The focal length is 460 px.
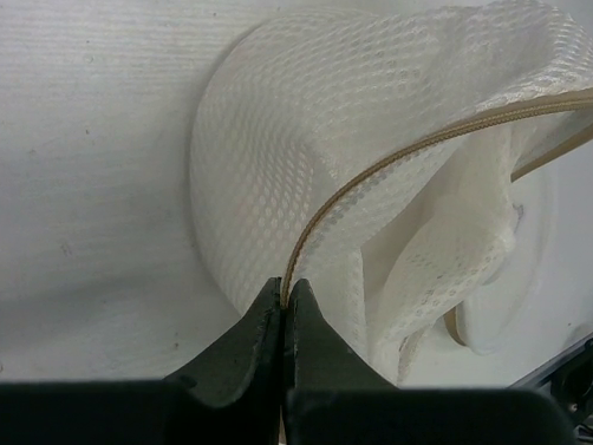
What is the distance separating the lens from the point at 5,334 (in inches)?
6.61

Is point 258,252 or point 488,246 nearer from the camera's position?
point 258,252

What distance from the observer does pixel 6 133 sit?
0.156m

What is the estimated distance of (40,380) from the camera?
177mm

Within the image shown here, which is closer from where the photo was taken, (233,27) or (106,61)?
(106,61)

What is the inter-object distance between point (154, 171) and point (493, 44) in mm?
133

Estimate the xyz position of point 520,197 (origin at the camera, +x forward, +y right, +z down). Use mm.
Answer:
(329, 165, -18)

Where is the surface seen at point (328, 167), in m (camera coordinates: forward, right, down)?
(0.146, 0.010, -0.018)

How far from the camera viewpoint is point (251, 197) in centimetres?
16.9

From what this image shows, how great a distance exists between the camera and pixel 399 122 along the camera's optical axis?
148 mm

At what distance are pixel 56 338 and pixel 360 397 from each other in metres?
0.175

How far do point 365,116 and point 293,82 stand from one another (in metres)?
0.031

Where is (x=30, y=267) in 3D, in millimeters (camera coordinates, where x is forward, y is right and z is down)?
(168, -95, 16)

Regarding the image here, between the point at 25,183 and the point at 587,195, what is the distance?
1.380 feet

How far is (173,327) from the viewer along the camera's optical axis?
0.202 m

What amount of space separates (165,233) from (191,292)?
30 mm

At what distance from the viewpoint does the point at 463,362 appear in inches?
13.09

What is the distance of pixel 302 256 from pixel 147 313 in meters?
0.093

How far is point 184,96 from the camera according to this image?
0.186m

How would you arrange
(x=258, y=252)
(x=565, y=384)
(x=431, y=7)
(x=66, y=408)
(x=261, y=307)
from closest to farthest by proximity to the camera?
(x=66, y=408)
(x=261, y=307)
(x=258, y=252)
(x=431, y=7)
(x=565, y=384)

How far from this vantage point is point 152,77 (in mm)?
178

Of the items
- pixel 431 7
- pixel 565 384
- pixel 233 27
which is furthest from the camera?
pixel 565 384

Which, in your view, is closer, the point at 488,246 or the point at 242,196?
the point at 242,196
